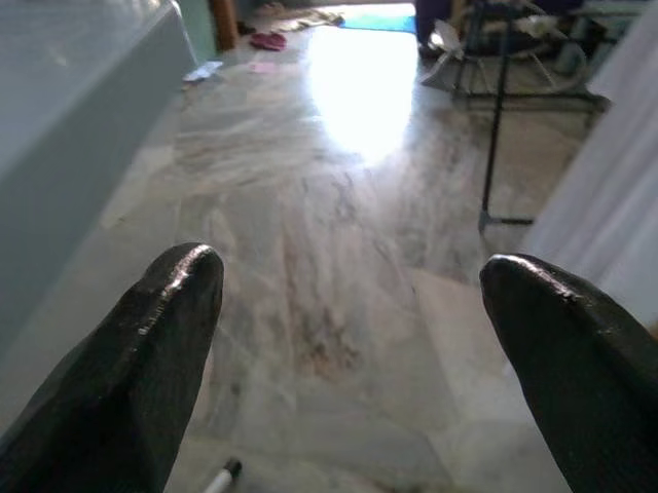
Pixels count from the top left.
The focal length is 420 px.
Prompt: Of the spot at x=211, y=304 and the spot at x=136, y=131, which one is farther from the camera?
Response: the spot at x=136, y=131

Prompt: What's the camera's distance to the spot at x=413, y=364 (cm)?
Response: approx. 85.9 cm

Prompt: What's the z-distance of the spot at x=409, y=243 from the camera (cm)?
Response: approx. 110.9 cm

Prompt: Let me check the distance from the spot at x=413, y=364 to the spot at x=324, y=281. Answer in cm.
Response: approx. 29.5 cm

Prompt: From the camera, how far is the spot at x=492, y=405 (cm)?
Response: approx. 79.7 cm

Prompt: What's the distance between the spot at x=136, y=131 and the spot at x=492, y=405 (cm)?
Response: approx. 79.6 cm

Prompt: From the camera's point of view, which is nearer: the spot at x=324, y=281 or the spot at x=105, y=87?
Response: the spot at x=105, y=87

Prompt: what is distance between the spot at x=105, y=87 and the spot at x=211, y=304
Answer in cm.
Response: approx. 17.1 cm

